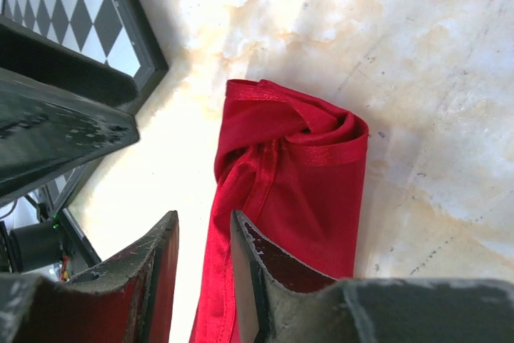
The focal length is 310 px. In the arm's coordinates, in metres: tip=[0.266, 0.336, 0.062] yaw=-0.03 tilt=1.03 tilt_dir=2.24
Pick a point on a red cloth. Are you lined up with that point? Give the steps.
Red cloth: at (291, 157)
Spot straight below the gripper: (244, 205)
Offset right in the image: about 0.026 m
Offset up in the image: about 0.029 m
Image right, in the arm's axes = (cos(yaw), sin(yaw)) = (cos(-0.03), sin(-0.03)) = (1.000, -0.030)
Image up, in the arm's axes = (-sin(yaw), cos(yaw)) = (0.030, 1.000)
Move = offset right * image right + offset up * image up = 0.026 * (1.000, -0.030) + 0.029 * (0.030, 1.000) = (0.027, 0.028) m
Target = tip + move = (0.266, 0.336) + (0.027, 0.028) = (0.293, 0.364) m
Distance to move = sqrt(0.027^2 + 0.028^2) = 0.039 m
Lined up (within 0.02 m)? 0.039 >= 0.02, so no
